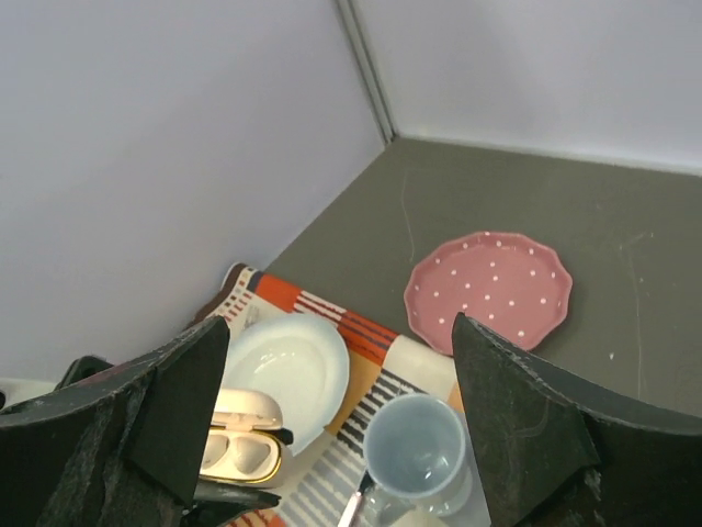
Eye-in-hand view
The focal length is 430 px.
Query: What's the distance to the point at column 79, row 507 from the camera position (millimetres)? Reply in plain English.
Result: The point at column 79, row 507 sits 67 millimetres from the camera.
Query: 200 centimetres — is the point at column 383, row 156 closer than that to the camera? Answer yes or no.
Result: yes
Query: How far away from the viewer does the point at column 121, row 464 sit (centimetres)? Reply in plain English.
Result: Along the camera's viewing axis, the point at column 121, row 464 is 7.9 centimetres out.
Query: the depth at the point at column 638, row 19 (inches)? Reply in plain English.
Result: The point at column 638, row 19 is at a depth of 20.0 inches.
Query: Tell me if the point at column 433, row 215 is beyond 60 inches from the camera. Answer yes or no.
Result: no
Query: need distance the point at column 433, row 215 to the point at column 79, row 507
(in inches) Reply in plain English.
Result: The distance from the point at column 433, row 215 to the point at column 79, row 507 is 25.6 inches.
